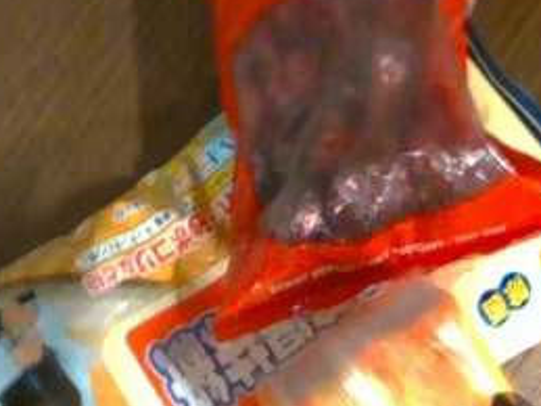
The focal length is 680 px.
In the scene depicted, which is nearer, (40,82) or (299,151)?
(299,151)

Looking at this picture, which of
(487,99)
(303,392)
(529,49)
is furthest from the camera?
(529,49)

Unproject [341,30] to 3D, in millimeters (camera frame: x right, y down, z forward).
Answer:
(20, -48, 186)

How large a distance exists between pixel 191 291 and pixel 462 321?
8.3 cm

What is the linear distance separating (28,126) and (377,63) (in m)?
0.142

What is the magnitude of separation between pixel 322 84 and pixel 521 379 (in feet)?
0.416

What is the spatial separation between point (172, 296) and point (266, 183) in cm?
4.7

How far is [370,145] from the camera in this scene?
17.6 cm

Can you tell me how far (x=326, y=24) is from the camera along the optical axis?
0.619 feet

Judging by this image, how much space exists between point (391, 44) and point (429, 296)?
66mm

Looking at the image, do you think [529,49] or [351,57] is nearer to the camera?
[351,57]

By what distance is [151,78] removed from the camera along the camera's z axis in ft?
0.835

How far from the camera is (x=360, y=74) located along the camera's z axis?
0.181m

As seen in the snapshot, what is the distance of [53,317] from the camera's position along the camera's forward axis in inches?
7.88

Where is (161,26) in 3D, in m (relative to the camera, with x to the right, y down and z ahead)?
(-0.042, -0.068, 0.257)

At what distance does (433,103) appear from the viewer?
0.566ft

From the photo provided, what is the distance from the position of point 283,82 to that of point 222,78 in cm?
2.6

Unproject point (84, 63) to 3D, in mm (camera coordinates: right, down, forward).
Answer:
(-71, -53, 257)

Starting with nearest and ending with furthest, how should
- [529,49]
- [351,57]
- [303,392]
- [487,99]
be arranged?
[303,392]
[351,57]
[487,99]
[529,49]

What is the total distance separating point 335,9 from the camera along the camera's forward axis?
188 millimetres

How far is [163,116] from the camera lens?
9.95 inches

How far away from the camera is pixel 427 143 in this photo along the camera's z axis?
0.169m

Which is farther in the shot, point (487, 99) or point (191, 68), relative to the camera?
point (191, 68)
